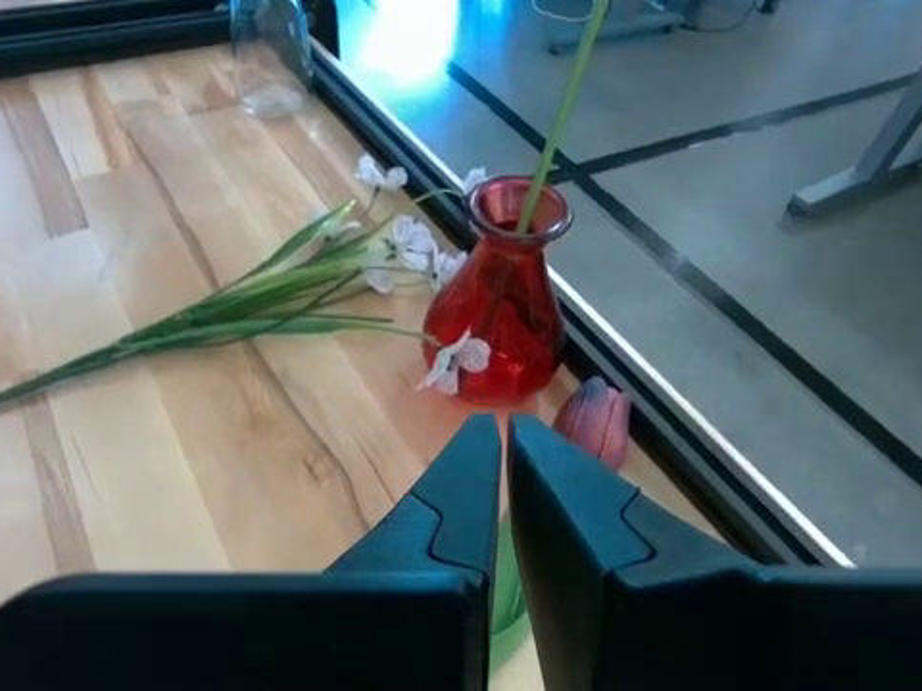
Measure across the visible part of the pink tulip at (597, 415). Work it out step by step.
Real size ≈ 2.9 cm
Opposite edges: (570, 399), (629, 435)
Apparent size = √((629 − 570)² + (435 − 399)²) = 69 px
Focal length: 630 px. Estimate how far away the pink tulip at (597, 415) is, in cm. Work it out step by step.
Distance from the camera = focal length × real size ÷ apparent size = 630 × 2.9 ÷ 69 = 26.5 cm
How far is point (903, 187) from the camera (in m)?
2.077
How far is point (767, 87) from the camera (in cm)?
248.6
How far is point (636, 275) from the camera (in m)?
1.663
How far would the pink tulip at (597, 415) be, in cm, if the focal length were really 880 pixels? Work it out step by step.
Distance from the camera = focal length × real size ÷ apparent size = 880 × 2.9 ÷ 69 = 37.0 cm
